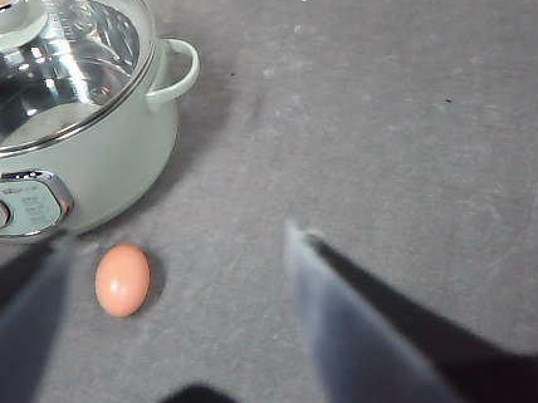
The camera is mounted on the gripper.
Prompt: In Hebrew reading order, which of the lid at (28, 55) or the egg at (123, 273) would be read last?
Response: the lid

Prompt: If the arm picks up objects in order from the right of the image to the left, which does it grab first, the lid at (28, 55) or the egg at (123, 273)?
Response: the egg

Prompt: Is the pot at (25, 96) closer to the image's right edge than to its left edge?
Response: no

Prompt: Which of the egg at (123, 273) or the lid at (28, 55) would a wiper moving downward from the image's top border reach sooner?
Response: the lid

